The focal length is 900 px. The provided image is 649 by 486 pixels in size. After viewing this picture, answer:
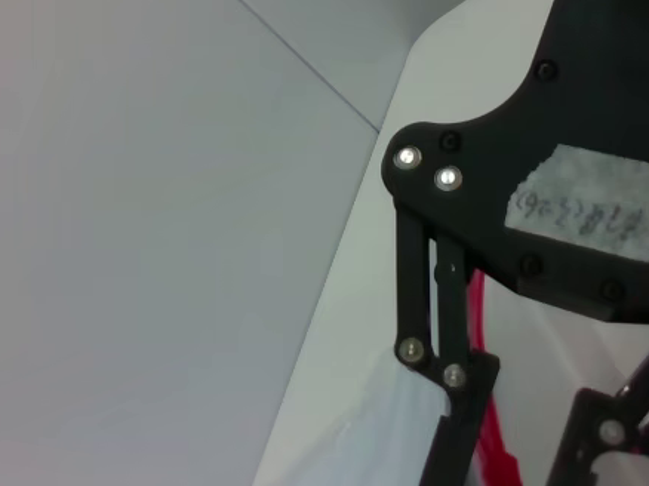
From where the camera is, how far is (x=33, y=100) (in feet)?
1.571

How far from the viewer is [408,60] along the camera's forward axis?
0.712m

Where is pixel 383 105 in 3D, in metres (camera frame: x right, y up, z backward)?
(0.044, 0.103, -0.677)

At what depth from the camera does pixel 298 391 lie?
1.774 feet

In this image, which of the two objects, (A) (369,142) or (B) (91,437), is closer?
(B) (91,437)

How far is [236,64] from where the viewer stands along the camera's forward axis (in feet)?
1.926

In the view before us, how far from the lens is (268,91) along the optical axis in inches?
23.73

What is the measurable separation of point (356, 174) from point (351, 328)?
148mm

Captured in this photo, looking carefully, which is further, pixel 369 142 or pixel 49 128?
pixel 369 142

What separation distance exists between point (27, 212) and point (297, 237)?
0.190 m

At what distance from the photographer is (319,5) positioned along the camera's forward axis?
65.3 centimetres

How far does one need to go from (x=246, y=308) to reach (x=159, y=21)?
0.185 m

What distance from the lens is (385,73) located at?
0.689m

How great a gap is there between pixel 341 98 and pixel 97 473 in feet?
1.065

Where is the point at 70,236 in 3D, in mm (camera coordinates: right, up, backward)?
(-135, 4, -475)

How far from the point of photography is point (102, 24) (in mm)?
520

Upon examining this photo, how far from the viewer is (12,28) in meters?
0.480

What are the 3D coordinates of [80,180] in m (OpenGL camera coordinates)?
(-0.133, 0.034, -0.487)

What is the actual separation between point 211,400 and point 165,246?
0.302 ft

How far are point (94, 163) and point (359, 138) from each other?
224 mm
